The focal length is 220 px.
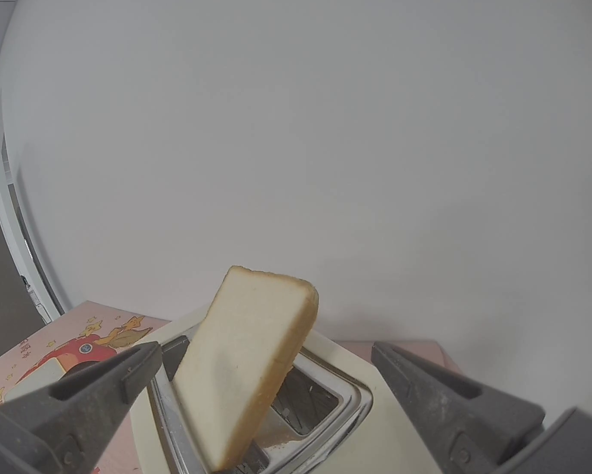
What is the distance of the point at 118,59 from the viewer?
0.26m

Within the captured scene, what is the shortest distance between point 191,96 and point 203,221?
0.18 m

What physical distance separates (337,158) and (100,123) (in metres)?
0.48

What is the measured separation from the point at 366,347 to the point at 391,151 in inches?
10.38

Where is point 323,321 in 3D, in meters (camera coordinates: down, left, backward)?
(0.124, -0.043, -0.317)

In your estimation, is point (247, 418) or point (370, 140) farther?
point (370, 140)

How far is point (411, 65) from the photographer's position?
0.17 metres

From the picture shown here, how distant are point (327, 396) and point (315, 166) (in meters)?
0.21

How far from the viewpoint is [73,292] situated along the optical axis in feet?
2.38

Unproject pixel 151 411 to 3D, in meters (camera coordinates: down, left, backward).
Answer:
(0.099, 0.077, -0.088)

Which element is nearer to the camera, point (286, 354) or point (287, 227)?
point (286, 354)

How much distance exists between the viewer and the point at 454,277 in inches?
9.29

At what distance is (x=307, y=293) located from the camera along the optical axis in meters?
0.09

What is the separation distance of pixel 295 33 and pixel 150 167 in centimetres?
30.0

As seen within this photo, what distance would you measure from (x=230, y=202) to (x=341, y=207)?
0.15 meters

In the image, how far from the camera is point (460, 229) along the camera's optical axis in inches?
8.34

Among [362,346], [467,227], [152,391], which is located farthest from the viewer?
[362,346]

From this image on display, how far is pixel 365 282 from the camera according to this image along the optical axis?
0.896ft

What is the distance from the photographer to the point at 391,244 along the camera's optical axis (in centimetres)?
24.3

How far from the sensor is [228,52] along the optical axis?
0.21 metres

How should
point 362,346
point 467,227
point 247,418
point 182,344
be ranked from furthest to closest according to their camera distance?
point 362,346
point 467,227
point 182,344
point 247,418

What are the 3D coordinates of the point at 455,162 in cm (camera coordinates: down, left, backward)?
(-7.1, -15.7, -18.8)

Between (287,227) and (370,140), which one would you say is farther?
(287,227)
